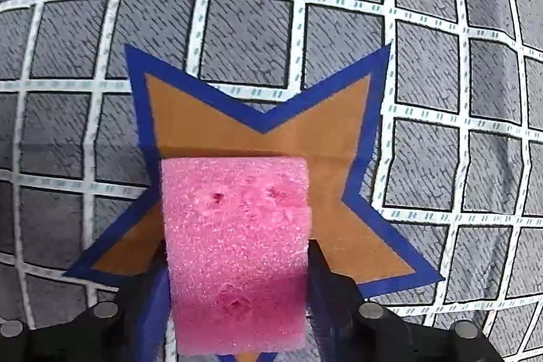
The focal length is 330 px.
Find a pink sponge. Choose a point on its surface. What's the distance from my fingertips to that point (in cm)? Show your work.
Where the fingertips would meet: pixel (241, 253), depth ≈ 12.9 cm
Pink sponge: pixel (237, 217), depth ≈ 10.4 cm
Ahead = object depth − fingertip depth = 10.4 − 12.9 = -2.5 cm
Right of the fingertips ≈ -0.2 cm
Down from the fingertips ≈ -1.9 cm
Straight-line distance = √(ahead² + right² + down²) = √((-2.5)² + (-0.2)² + (-1.9)²) = 3.1 cm
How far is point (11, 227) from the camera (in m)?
0.126
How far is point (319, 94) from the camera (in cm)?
11.7
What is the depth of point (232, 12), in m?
0.116
